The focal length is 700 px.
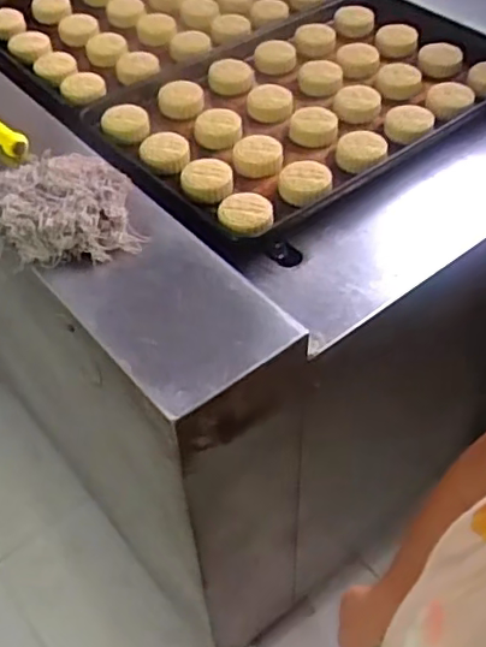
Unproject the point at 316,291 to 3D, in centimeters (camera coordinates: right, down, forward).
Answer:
(9.1, -3.9, 86.0)

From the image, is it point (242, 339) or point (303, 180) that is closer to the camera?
point (242, 339)

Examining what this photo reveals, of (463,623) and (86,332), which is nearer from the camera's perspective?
(463,623)

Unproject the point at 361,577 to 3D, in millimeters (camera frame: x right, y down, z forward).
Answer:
(249, 533, 1478)

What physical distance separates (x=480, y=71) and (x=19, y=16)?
0.793m

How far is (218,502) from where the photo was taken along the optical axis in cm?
86.4

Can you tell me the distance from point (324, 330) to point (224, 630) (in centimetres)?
64.5

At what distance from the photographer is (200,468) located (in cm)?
76.2

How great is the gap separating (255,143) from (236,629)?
82.1cm

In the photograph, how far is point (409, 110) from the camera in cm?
103.9

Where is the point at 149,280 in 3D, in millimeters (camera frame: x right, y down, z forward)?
(-107, -49, 809)

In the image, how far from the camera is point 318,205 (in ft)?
2.953

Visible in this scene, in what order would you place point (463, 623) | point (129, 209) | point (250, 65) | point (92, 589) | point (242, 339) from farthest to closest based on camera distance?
point (92, 589)
point (250, 65)
point (129, 209)
point (242, 339)
point (463, 623)

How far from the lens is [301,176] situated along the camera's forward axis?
929 millimetres

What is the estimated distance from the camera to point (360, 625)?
66.8 cm

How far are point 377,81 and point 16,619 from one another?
1.229 metres

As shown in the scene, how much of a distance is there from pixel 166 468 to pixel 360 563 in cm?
85.3

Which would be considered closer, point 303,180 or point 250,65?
point 303,180

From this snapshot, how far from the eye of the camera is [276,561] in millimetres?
1093

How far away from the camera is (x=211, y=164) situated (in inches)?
37.27

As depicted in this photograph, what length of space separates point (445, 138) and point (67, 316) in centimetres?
61.2

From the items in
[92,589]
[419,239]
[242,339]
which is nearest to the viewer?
[242,339]

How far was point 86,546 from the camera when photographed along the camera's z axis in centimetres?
147.9
